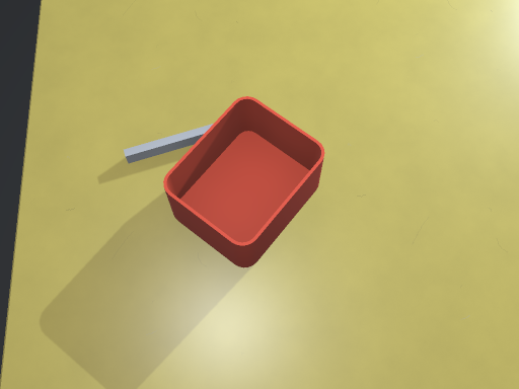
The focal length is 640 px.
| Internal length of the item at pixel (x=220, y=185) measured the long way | 11.8 cm |
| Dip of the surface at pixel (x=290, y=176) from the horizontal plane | 0° |
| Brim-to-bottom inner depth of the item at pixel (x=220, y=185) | 6.1 cm |
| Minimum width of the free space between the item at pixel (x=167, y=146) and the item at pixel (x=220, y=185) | 0.4 cm |
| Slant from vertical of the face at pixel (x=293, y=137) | 0° |
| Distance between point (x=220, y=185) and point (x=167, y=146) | 6.6 cm |
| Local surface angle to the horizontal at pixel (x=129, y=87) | 0° |
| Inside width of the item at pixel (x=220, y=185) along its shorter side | 9.5 cm |
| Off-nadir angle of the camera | 23° |
